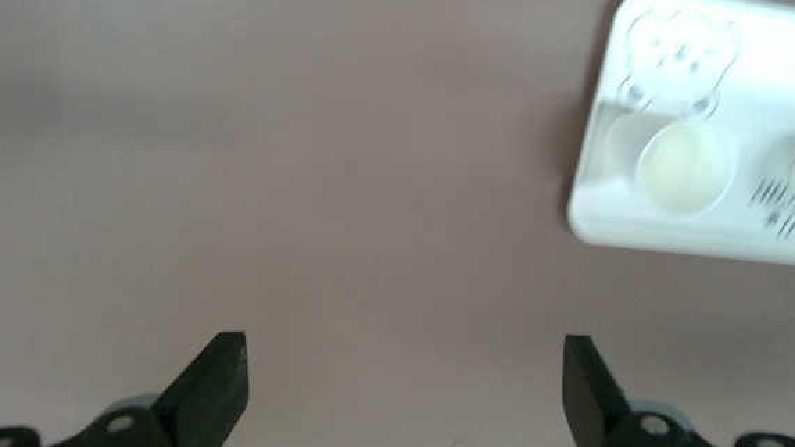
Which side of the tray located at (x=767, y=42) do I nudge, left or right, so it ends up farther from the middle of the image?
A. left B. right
A. left
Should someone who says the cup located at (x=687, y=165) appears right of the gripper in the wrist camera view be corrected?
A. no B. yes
A. no
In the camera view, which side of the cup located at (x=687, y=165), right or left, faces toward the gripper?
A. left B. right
A. left
